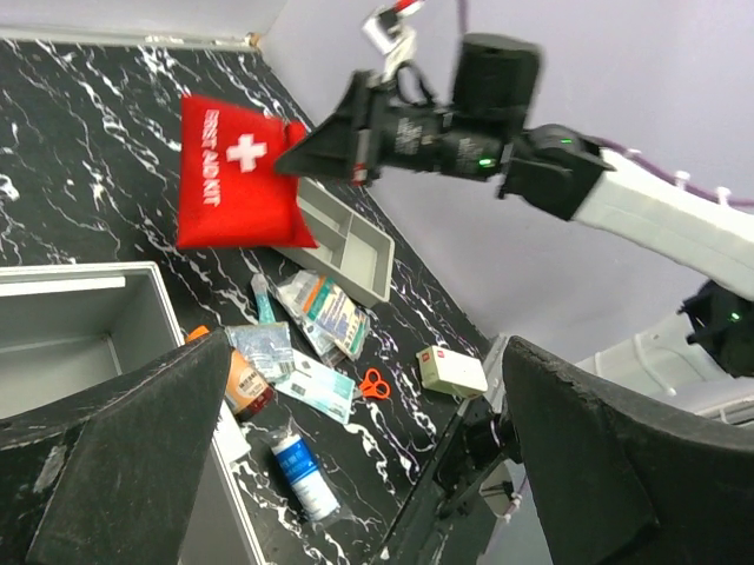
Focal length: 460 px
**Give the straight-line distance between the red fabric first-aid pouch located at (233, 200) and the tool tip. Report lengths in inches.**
12.9 in.

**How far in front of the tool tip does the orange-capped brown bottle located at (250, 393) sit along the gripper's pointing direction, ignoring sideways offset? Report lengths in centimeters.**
12.1 cm.

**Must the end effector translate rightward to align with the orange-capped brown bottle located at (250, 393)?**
No.

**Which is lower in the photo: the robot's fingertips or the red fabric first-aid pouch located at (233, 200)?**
The robot's fingertips.

